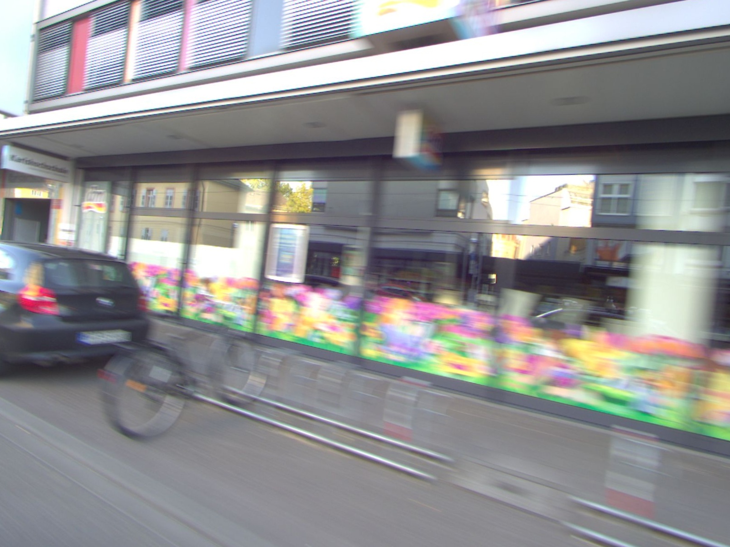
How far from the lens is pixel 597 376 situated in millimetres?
5277

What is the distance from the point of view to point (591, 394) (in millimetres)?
5322

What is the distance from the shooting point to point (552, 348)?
5.56 metres

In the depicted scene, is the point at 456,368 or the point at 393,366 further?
the point at 393,366

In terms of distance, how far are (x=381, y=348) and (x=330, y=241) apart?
1199 cm

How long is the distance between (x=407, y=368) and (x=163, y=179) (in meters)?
6.61

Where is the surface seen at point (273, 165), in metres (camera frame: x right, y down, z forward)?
(-1.61, -1.82, 7.91)

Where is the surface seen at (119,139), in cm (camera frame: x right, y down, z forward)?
(-473, -247, 865)

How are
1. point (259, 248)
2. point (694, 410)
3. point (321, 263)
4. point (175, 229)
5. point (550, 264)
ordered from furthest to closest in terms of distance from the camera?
point (550, 264) > point (321, 263) > point (175, 229) > point (259, 248) > point (694, 410)

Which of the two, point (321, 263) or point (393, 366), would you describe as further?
point (321, 263)

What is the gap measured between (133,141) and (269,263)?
358cm

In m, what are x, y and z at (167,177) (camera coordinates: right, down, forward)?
(-4.16, -1.95, 9.48)

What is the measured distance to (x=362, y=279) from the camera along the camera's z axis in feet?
22.4

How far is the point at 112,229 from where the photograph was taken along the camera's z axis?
10649 mm

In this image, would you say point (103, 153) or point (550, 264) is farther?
point (550, 264)

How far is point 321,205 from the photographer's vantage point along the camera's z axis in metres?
10.6

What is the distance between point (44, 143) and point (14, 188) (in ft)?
14.5

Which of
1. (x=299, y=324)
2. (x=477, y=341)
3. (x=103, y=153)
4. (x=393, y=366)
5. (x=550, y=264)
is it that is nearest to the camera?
(x=477, y=341)

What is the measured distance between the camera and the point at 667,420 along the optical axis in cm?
492

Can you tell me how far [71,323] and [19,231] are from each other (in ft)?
38.5

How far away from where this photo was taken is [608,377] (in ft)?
17.2

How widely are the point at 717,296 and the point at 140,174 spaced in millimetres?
10344

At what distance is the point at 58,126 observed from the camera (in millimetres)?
8533
